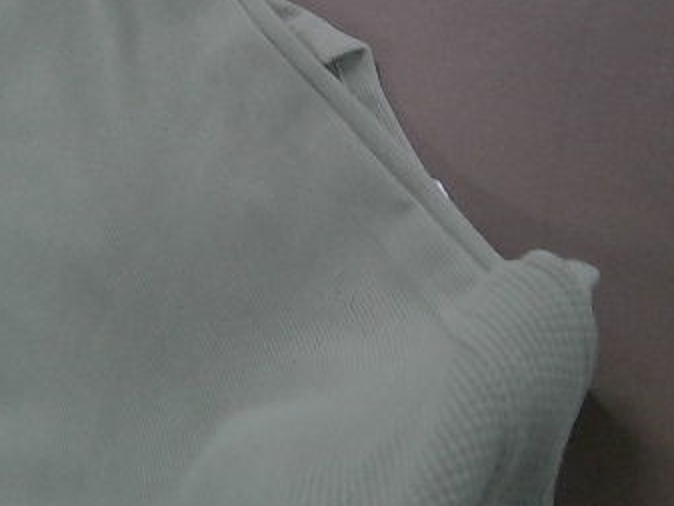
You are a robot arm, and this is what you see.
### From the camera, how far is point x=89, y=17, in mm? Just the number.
430

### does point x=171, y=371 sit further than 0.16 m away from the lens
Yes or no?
Yes

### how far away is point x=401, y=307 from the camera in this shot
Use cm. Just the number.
36.6

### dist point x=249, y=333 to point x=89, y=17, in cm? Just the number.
17.3

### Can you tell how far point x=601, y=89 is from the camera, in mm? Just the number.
355

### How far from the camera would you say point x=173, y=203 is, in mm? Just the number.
408

